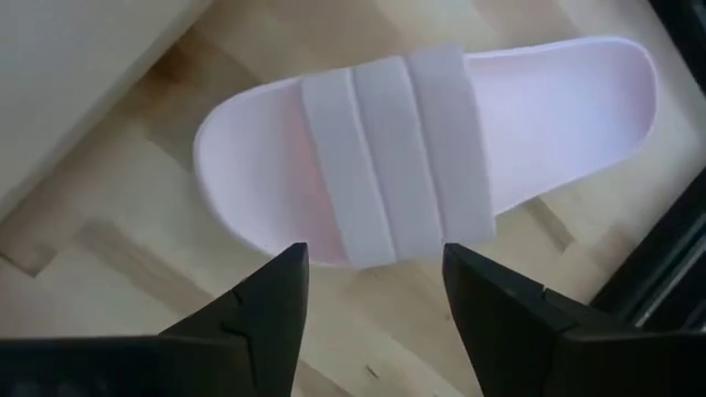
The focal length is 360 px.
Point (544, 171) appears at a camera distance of 235 millimeters.
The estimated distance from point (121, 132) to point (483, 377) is 186 millimeters.
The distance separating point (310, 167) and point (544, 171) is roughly 154 millimeters.
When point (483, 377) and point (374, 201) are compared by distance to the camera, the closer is point (483, 377).
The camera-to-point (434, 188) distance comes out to 171 millimeters.
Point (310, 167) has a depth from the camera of 194 millimeters.
